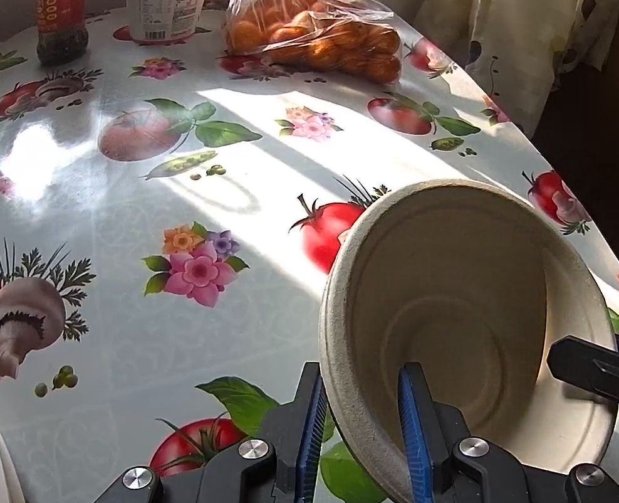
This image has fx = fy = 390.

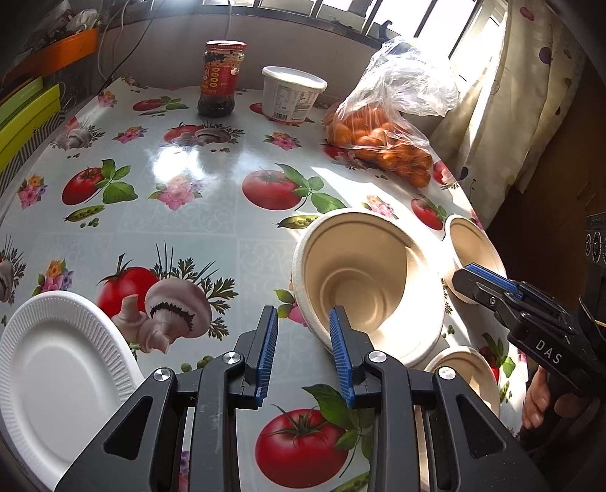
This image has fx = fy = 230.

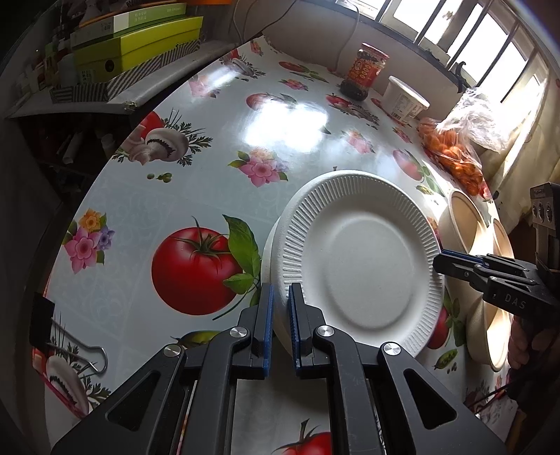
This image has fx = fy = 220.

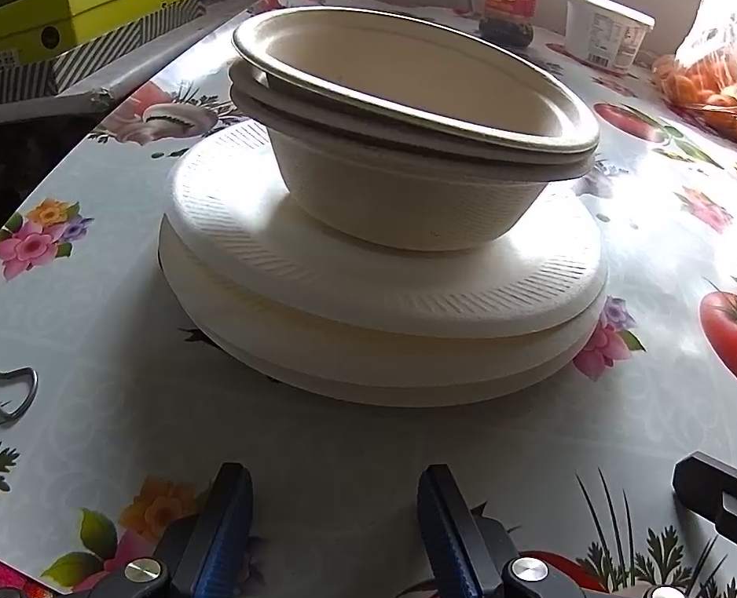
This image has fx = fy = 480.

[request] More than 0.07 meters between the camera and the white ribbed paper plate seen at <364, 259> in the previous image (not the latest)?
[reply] Yes.
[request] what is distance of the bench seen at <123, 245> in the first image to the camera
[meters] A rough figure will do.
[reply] The depth is 0.21 meters.
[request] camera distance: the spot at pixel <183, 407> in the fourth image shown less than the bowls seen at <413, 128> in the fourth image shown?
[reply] No.
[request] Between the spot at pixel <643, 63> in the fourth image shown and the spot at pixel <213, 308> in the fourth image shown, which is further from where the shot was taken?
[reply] The more distant is the spot at pixel <643, 63> in the fourth image shown.
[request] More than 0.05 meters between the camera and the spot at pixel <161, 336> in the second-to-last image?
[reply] Yes.
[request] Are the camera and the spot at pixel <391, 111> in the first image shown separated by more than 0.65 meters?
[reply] No.
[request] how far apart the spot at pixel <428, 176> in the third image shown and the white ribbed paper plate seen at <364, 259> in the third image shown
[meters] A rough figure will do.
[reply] Around 0.29 meters.
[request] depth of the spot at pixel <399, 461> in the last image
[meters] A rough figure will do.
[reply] 0.13 meters, roughly.
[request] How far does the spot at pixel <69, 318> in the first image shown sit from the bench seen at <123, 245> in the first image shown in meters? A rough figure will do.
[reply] That's roughly 0.05 meters.
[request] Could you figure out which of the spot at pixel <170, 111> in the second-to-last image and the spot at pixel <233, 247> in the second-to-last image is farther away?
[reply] The spot at pixel <170, 111> in the second-to-last image lies farther out.
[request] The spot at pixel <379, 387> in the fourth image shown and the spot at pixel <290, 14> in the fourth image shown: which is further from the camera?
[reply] Probably the spot at pixel <290, 14> in the fourth image shown.
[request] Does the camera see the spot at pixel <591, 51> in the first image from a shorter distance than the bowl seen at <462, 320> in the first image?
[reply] No.
